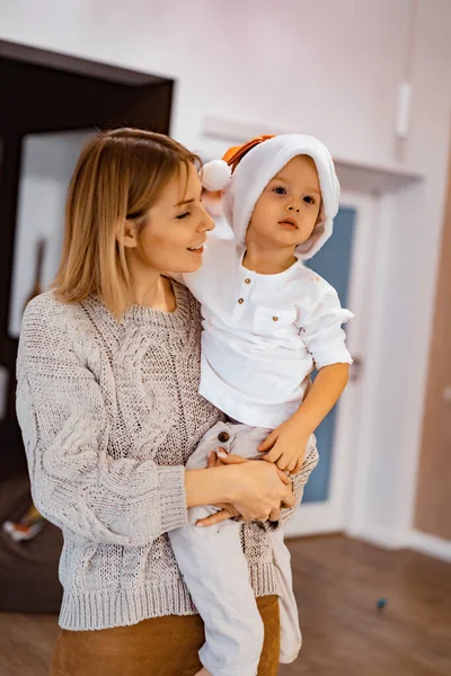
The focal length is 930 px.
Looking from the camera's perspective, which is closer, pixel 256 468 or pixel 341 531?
pixel 256 468

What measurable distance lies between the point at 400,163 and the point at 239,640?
13.4 feet

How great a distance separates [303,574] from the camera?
479 cm

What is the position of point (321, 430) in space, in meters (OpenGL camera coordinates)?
(0.58, -0.56, -5.59)

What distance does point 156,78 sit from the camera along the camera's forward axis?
418cm

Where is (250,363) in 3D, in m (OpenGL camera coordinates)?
(0.04, -0.04, -1.65)

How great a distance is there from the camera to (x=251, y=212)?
1.69 m

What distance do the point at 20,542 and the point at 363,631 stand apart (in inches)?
61.1

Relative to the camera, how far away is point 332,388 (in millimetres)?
1661

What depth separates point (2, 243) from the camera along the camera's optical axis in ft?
17.8

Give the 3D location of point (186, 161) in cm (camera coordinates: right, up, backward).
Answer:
(-6, 29, -155)

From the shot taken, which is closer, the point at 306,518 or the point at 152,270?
the point at 152,270

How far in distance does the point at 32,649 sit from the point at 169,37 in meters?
2.61

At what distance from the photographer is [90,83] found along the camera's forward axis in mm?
4672

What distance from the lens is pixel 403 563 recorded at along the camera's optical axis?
518 cm

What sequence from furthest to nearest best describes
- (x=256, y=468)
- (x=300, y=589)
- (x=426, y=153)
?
(x=426, y=153) → (x=300, y=589) → (x=256, y=468)

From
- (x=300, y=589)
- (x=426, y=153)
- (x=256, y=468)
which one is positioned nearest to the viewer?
(x=256, y=468)

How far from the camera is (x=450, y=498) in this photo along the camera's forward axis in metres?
5.39

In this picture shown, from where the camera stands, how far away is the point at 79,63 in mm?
3979

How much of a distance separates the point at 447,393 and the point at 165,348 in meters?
4.07

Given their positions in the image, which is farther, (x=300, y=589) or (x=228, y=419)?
(x=300, y=589)

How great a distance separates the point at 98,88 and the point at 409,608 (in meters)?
2.93

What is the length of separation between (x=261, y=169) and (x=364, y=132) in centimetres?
352
